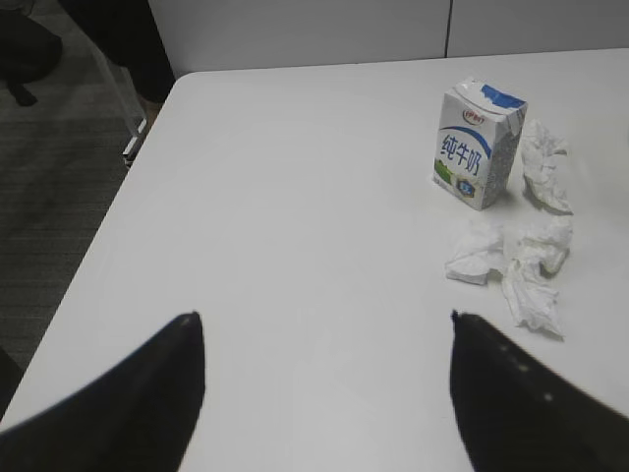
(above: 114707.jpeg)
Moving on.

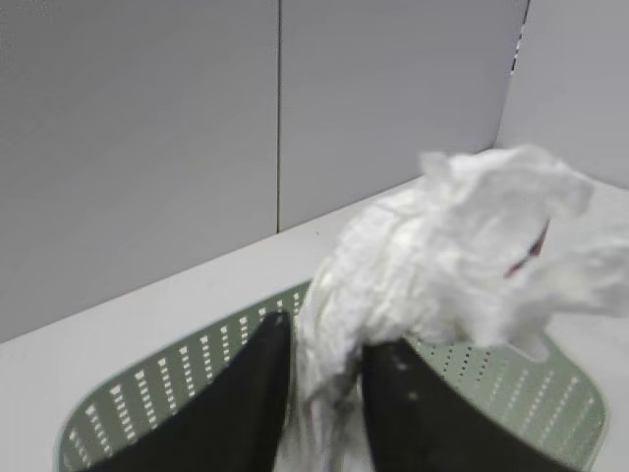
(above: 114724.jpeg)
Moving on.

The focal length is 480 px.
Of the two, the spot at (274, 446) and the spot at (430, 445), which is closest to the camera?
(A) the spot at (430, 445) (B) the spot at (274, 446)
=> A
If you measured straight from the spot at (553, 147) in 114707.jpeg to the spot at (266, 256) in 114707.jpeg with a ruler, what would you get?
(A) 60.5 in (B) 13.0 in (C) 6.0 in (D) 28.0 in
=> B
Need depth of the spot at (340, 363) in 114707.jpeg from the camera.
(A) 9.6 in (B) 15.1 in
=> B
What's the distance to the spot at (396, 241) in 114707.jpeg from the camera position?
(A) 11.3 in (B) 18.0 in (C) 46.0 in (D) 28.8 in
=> B
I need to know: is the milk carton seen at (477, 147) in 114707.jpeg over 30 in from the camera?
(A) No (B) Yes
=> A
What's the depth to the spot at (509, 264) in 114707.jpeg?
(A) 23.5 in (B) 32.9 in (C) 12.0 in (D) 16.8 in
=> D
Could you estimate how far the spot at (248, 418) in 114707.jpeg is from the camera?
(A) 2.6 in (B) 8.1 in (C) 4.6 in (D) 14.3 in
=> D
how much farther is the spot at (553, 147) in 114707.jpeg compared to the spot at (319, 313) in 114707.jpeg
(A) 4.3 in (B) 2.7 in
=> A
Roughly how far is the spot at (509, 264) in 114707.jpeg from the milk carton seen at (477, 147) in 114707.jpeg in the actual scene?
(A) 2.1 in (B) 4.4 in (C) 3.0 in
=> B
